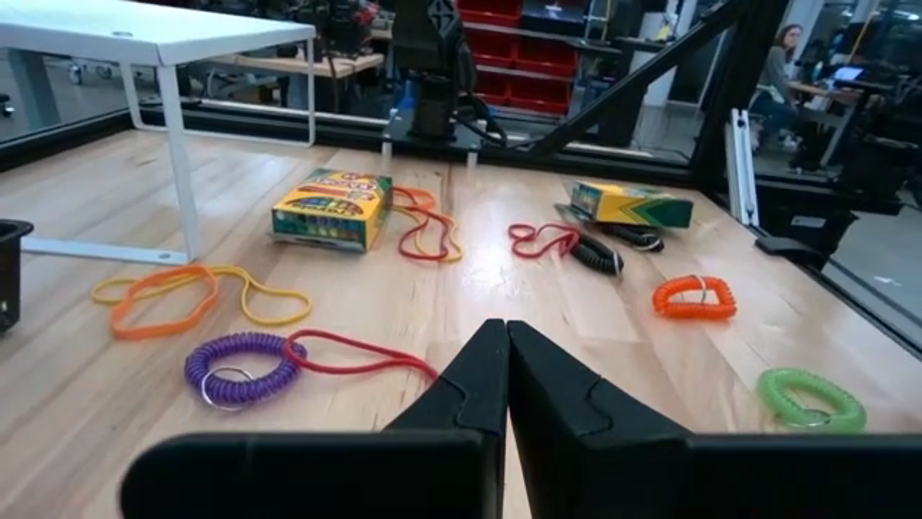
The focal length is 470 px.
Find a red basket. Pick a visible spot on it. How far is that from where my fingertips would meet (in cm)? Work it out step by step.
Where the fingertips would meet: at (508, 345), depth ≈ 11.0 cm
Red basket: at (545, 56), depth ≈ 366.4 cm
Forward = object depth - fingertip depth = 366.4 - 11.0 = 355.4 cm
Right of the fingertips ≈ 62.3 cm
Down from the fingertips ≈ -164.8 cm
Straight-line distance = √(forward² + right² + down²) = √(355.4² + 62.3² + (-164.8)²) = 396.7 cm
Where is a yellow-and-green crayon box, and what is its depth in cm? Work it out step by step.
Position in the image: (612, 203)
Edges: (571, 199), (692, 211)
Apparent span = √((692 - 571)² + (211 - 199)²) = 122 px
Real span ≈ 11.5 cm
Distance = focal length × real span / apparent span = 470 × 11.5 / 122 = 44.3 cm
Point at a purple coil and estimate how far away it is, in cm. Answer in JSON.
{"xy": [228, 391], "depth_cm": 21.0}
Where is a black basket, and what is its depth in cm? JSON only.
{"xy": [15, 229], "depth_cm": 22.4}
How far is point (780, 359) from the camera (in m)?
0.297
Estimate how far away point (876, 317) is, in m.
0.362
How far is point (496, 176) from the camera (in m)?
0.562
